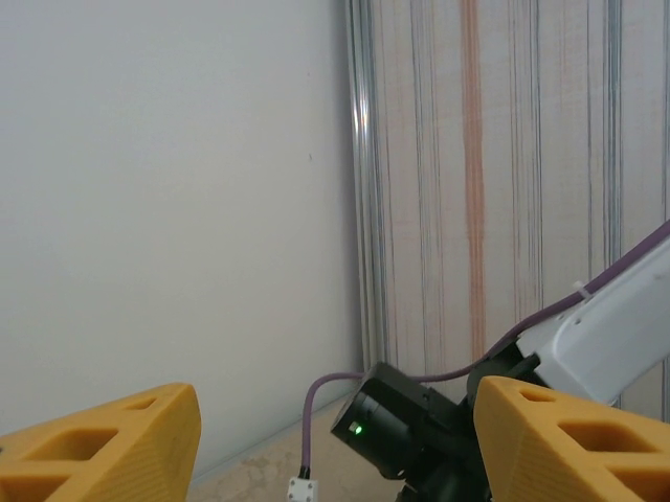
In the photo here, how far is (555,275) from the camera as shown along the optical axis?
27.78 inches

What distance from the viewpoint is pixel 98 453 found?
66 millimetres

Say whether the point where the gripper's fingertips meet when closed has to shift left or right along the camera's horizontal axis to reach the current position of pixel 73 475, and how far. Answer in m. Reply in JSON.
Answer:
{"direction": "left", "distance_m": 0.040}

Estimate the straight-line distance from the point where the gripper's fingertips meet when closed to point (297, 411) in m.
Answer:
0.870

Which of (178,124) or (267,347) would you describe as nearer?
(178,124)

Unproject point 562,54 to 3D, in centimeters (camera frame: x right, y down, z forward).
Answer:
(38.5, -32.1, 66.9)

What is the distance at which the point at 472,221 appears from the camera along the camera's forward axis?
2.612ft

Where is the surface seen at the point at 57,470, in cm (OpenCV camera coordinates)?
(-4.3, 3.5, 6.3)

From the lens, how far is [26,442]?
6.9cm

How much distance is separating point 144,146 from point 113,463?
65.6 cm

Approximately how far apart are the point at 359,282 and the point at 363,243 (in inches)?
3.99

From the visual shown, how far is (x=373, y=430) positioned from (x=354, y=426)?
0.047 ft

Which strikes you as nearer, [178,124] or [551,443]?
[551,443]

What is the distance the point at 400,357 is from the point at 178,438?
0.903m

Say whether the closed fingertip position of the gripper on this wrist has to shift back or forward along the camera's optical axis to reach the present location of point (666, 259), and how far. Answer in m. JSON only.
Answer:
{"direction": "forward", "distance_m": 0.155}

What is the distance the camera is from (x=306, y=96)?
34.64 inches

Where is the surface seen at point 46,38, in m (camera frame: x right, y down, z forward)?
(-0.379, -0.281, 0.538)

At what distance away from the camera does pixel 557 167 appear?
68.9 centimetres

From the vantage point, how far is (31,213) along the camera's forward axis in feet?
1.748

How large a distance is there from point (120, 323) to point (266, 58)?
1.828 ft

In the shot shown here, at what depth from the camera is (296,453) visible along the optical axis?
0.682m

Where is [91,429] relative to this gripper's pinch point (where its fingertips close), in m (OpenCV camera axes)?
(-0.044, -0.002, -0.022)

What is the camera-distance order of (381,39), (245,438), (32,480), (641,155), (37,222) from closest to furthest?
(32,480)
(37,222)
(641,155)
(245,438)
(381,39)

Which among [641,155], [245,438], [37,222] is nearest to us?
[37,222]

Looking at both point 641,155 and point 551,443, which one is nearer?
point 551,443

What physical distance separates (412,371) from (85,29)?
2.841ft

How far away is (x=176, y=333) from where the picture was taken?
684 millimetres
